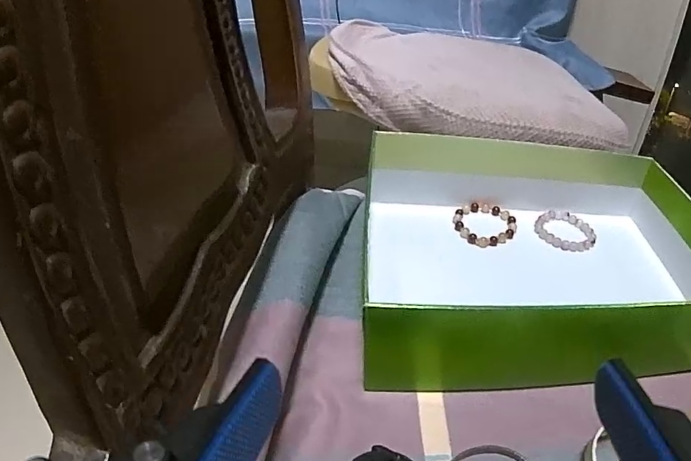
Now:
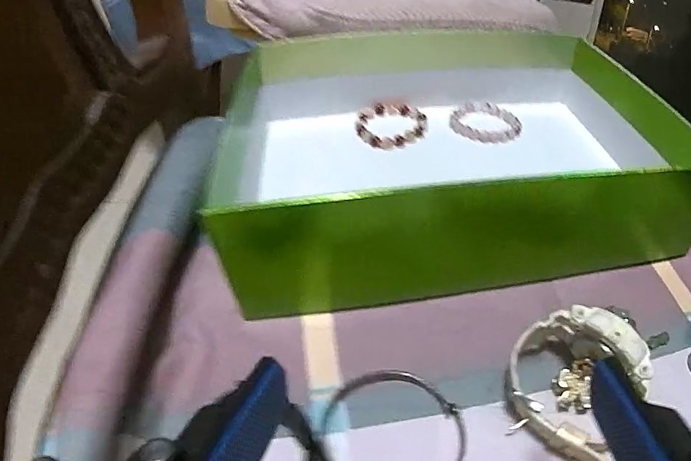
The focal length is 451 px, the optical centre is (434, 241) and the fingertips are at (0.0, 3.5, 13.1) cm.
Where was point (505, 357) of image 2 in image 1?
[583, 443]
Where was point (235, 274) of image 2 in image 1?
[369, 356]
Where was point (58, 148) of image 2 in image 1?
[219, 216]
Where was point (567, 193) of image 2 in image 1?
[634, 317]
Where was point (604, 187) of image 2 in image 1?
[665, 313]
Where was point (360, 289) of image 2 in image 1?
[466, 376]
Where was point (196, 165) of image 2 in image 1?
[316, 239]
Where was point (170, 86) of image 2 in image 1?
[296, 159]
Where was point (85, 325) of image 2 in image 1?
[223, 380]
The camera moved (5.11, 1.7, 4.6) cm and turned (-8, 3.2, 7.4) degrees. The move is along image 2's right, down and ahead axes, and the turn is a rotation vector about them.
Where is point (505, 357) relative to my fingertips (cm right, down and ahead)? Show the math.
Match in image 1: (583, 443)
Lens distortion: too large to triangulate
Depth by eye ≈ 20.9 cm
Right of the camera ≈ 3.4 cm
Down from the camera ≈ 5.6 cm
From the fingertips = (right, down, depth) - fingertips = (3.4, 5.6, 20.9) - (0.0, 3.5, 13.1) = (3.4, 2.1, 7.8) cm
Between the fingers? no
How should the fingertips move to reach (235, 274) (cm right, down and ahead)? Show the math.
Match in image 1: (369, 356)
Lens distortion: too large to triangulate
Depth by eye ≈ 18.9 cm
Right of the camera ≈ -9.0 cm
Down from the camera ≈ 1.5 cm
From the fingertips = (right, down, depth) - fingertips = (-9.0, 1.5, 18.9) - (0.0, 3.5, 13.1) = (-9.0, -2.0, 5.8) cm
Between the fingers? no
